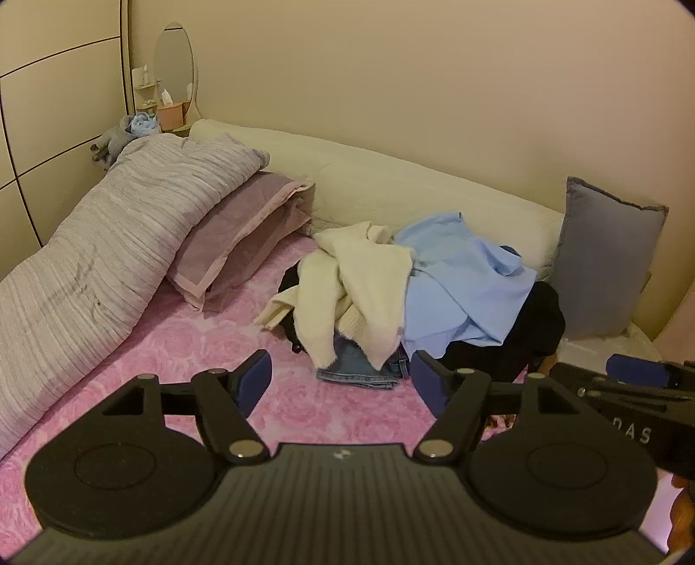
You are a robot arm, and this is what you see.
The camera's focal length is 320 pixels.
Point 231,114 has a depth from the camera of 1305 mm.
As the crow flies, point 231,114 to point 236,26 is 430 mm.
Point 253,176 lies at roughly 887 mm from the camera.
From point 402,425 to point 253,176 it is 756 mm.
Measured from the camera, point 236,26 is 1005 mm away.
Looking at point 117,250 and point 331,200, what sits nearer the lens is point 117,250.
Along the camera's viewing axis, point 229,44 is 1078 mm out.
